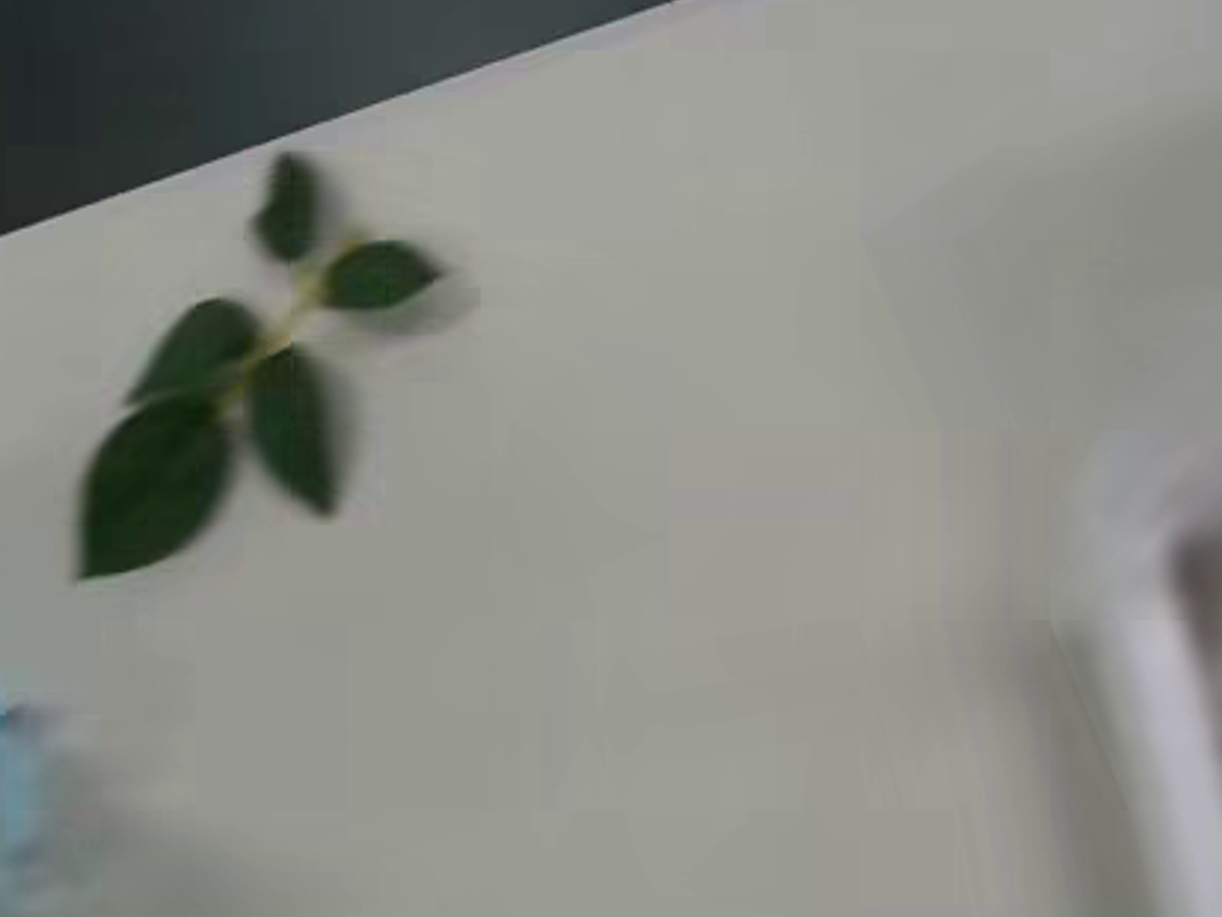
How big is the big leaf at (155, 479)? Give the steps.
Actual span ≈ 5.4 cm
Opposite edges: (155, 402), (155, 559)
Span in pixels = 559 - 402 = 157 px
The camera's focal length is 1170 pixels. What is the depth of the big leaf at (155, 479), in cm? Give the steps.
Depth = focal length * actual span / span in pixels = 1170 * 5.4 / 157 = 40.2 cm
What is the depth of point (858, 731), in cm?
30.6
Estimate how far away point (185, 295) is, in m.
0.405
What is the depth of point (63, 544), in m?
0.406
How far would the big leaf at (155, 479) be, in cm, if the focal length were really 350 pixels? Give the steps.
Depth = focal length * actual span / span in pixels = 350 * 5.4 / 157 = 12.0 cm
